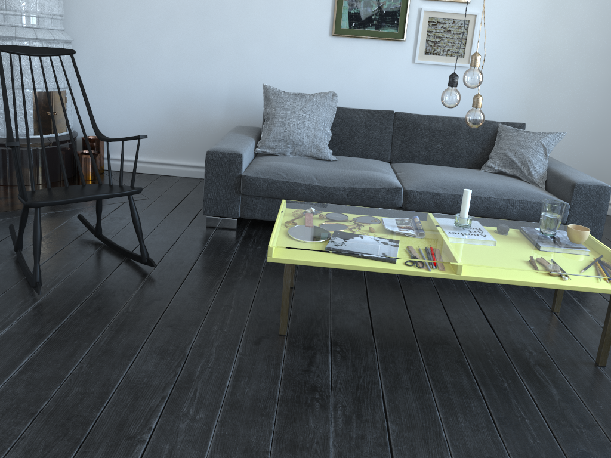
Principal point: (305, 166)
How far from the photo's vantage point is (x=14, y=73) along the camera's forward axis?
139 inches

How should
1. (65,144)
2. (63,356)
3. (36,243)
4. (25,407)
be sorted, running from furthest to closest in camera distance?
(65,144)
(36,243)
(63,356)
(25,407)

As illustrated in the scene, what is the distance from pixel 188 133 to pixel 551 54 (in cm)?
287

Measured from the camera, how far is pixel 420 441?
1566mm

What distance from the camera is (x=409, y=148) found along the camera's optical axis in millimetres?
3745

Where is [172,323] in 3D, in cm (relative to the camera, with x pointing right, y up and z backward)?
(-53, -63, -209)

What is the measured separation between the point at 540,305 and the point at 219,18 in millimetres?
2953

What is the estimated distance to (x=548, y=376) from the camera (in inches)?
76.8

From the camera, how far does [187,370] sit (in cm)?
181

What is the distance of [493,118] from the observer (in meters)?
4.11

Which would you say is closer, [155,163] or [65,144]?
[65,144]

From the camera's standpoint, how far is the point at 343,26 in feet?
13.1

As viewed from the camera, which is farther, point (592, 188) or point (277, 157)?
point (277, 157)

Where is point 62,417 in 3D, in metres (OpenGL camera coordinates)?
(-0.71, -0.74, -1.54)

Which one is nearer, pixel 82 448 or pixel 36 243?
pixel 82 448

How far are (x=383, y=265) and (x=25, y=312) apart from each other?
1424 millimetres

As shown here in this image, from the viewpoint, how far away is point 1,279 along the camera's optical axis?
7.67 feet

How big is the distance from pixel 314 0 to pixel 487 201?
78.5 inches

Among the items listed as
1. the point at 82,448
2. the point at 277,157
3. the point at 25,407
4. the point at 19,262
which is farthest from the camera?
the point at 277,157

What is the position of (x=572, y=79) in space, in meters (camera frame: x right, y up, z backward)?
(2.04, 0.67, -4.01)

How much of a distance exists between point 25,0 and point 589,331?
3.82m

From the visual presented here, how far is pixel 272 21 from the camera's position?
4.02m

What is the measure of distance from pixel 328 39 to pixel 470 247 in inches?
314
